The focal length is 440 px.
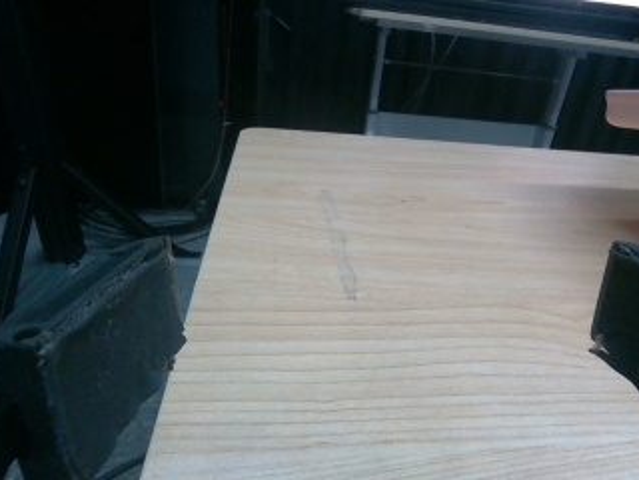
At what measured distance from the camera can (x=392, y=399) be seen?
176 mm

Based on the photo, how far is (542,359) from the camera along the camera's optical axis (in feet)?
0.662

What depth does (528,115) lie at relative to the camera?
135.6 centimetres

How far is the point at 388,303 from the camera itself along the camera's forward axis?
23.2 cm

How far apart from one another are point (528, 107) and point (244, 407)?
1451 millimetres

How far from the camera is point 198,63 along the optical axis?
1135mm

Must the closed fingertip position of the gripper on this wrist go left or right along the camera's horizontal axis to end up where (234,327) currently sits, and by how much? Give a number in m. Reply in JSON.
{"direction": "left", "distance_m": 0.056}

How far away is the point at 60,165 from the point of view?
915mm

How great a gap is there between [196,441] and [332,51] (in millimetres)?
1270

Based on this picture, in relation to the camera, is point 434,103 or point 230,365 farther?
point 434,103

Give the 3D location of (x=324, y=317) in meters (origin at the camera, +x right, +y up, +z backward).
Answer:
(0.003, -0.039, -0.219)

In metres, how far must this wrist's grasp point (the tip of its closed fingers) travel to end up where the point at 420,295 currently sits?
0.137

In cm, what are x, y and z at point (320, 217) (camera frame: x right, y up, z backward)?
(0.1, 1.6, -31.2)

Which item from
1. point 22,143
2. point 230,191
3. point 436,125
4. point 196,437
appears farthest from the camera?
point 436,125

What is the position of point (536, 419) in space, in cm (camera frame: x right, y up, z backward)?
(8.9, -7.3, -17.1)

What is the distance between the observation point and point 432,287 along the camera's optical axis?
0.249 m

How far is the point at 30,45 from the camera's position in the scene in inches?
29.31

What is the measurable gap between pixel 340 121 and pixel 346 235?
1124 millimetres

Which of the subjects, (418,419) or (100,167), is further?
(100,167)

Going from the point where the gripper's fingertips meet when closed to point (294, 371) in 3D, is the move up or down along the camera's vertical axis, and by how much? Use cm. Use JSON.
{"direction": "down", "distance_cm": 4.8}

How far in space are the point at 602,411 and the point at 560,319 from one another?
62 millimetres

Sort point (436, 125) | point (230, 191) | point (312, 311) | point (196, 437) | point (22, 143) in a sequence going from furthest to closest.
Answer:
point (436, 125)
point (22, 143)
point (230, 191)
point (312, 311)
point (196, 437)

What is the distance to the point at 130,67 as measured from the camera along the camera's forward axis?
1.132m

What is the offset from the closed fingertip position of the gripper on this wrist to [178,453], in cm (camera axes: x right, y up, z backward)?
(-6.4, -6.5, -3.7)

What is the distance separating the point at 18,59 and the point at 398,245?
2.552 feet

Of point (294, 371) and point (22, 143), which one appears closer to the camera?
point (294, 371)

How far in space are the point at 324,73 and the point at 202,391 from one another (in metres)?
1.245
